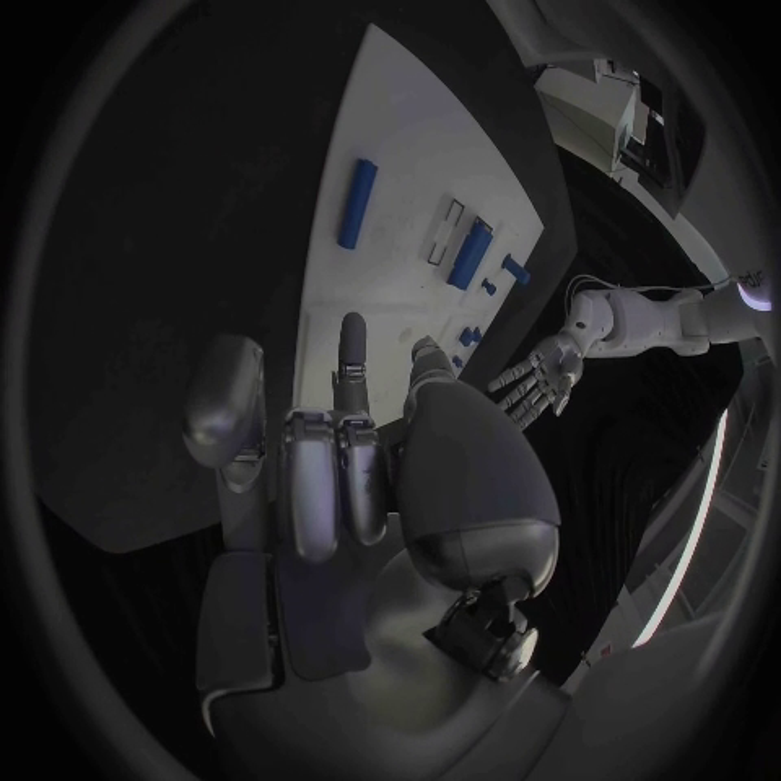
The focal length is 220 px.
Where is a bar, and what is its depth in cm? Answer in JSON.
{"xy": [358, 202], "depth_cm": 12.1}
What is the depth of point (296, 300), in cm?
16.6
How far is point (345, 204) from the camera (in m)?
0.131
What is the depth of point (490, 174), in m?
0.176
